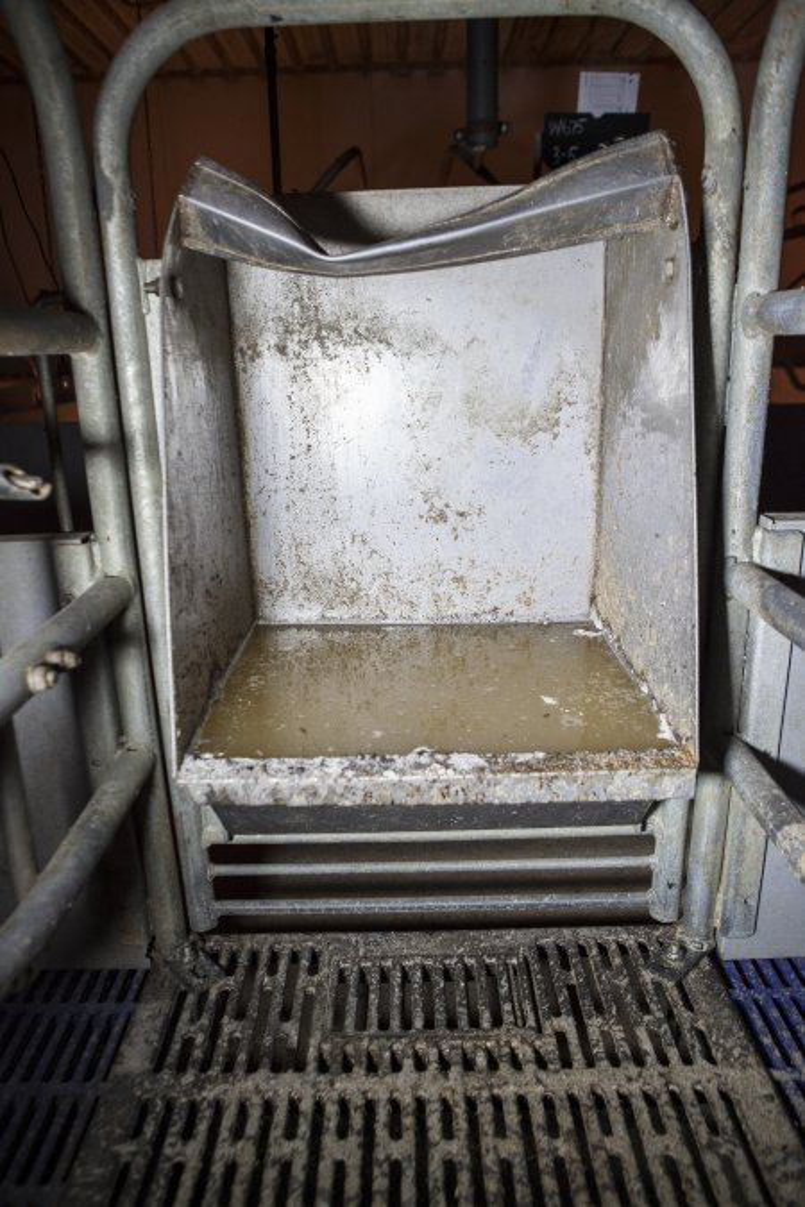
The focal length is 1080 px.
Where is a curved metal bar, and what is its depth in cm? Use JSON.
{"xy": [453, 242], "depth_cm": 88.6}
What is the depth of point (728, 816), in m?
1.061
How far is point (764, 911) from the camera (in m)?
1.078
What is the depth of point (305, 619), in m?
1.141
